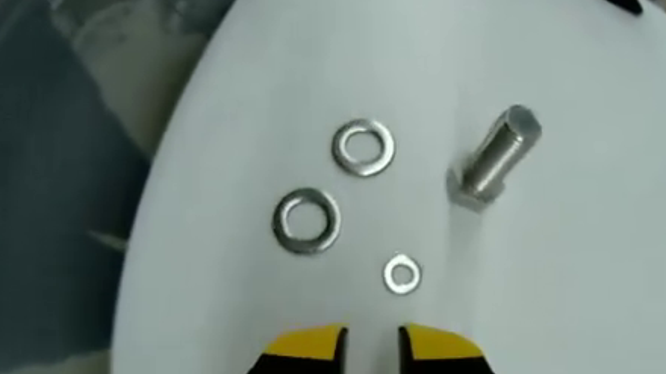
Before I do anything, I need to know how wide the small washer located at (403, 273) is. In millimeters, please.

Around 19 millimeters across.

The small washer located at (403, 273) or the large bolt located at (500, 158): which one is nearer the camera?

The large bolt is the nearer one.

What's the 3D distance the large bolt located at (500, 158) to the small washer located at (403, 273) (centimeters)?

roughly 7.2 centimeters

